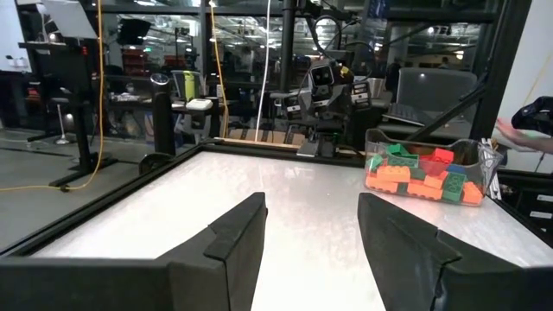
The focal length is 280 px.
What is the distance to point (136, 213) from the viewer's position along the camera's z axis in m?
0.471

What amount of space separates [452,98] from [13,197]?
3253mm

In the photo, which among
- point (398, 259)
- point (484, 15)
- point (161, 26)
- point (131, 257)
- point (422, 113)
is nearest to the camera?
point (398, 259)

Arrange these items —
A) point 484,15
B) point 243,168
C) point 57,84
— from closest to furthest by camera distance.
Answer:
1. point 243,168
2. point 57,84
3. point 484,15

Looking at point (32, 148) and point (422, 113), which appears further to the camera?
point (32, 148)

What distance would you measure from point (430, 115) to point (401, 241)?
1404 millimetres

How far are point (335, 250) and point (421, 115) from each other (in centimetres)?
98.2

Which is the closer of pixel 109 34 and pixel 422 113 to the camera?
pixel 422 113

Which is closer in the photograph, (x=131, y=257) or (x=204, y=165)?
(x=131, y=257)

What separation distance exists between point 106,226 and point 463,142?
760 mm

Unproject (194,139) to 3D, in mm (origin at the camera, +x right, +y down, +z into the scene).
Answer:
(-984, -221, 3270)

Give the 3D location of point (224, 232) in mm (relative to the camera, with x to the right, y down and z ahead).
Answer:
(-14, 19, 72)

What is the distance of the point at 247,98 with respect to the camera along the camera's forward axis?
342.5 cm

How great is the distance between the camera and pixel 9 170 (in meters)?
2.736

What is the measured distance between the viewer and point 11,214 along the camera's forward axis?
201.1cm

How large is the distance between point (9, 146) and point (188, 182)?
412.4 cm

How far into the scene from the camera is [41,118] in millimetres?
3553

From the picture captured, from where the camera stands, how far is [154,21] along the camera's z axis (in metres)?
3.328

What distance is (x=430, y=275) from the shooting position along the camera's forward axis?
0.060 meters

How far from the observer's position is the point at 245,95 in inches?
134.37

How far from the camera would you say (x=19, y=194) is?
229.5 centimetres

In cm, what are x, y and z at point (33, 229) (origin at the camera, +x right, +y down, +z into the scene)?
(-164.5, 47.5, 185.3)

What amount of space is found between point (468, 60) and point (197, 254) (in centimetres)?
379.9
